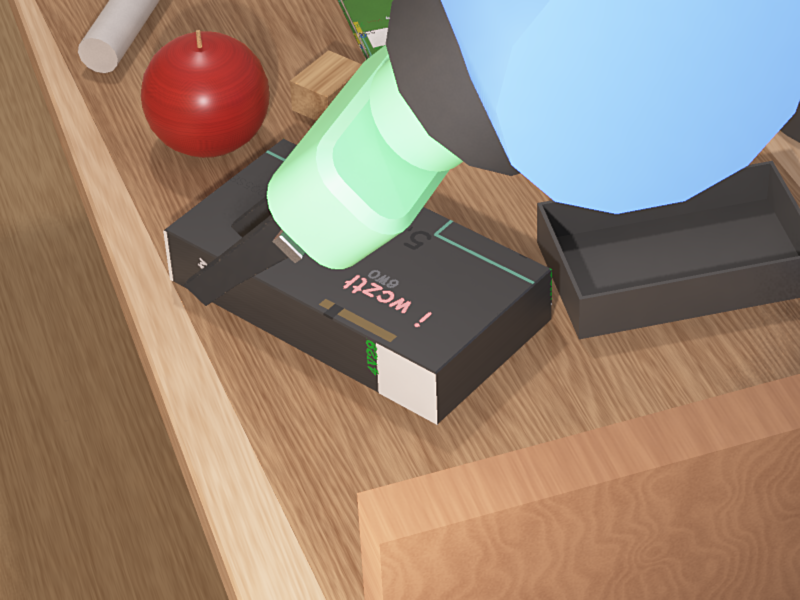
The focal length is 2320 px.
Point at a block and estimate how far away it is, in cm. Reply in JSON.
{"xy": [321, 84], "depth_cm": 131.3}
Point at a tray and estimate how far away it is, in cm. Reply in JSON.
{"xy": [675, 254], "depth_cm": 122.3}
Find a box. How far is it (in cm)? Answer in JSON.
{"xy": [382, 306], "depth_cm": 115.2}
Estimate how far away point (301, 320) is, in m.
1.17
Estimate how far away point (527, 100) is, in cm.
73.9
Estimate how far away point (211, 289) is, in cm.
96.0
